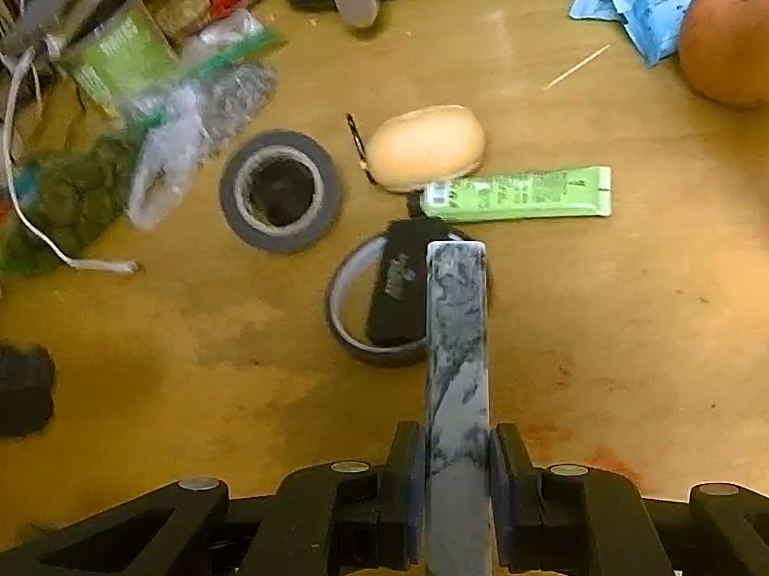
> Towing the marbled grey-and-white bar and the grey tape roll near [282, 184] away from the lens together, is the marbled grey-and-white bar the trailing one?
Yes.
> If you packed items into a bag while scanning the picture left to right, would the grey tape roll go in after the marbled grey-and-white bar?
No.
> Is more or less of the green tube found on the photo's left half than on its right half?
Less.
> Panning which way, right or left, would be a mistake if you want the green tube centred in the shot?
Left.
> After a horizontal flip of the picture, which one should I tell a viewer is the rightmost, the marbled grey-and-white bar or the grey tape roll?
The grey tape roll.
